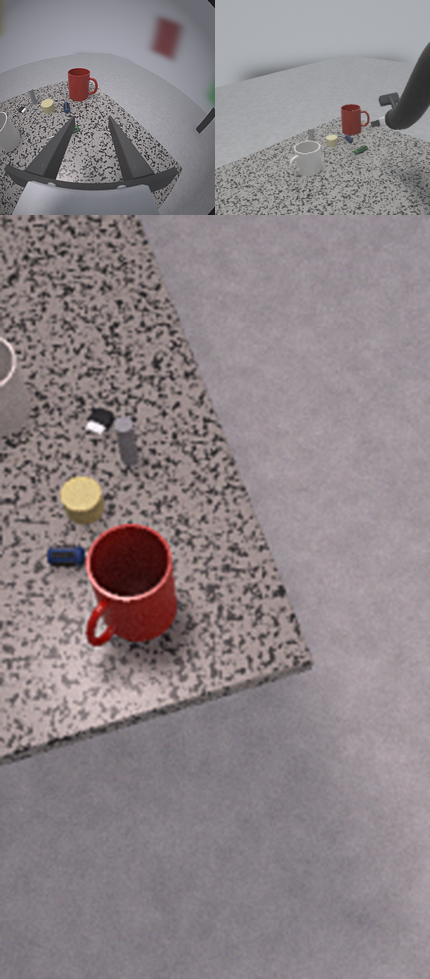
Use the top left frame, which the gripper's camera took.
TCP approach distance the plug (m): 0.160
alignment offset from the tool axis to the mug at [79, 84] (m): left: 0.048 and up: 0.044
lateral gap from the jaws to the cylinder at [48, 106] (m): left: 0.153
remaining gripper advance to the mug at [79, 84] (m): 0.215
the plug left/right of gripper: left
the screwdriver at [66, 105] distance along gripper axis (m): 0.187
